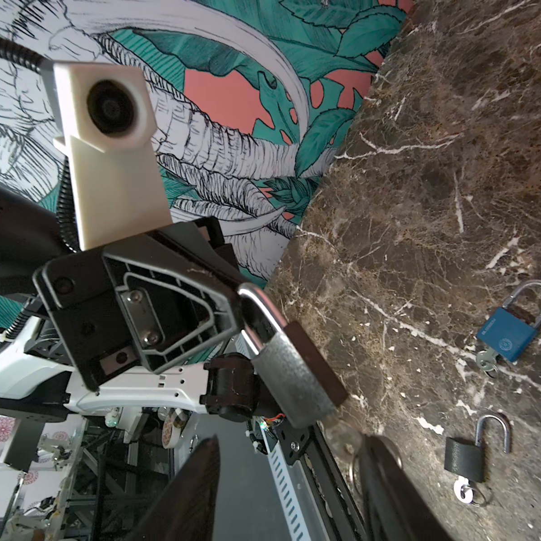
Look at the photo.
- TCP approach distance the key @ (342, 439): 0.217 m
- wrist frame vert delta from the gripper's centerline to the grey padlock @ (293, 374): up 0.020 m
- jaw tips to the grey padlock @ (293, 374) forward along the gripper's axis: 0.011 m
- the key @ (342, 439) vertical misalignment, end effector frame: down 0.282 m
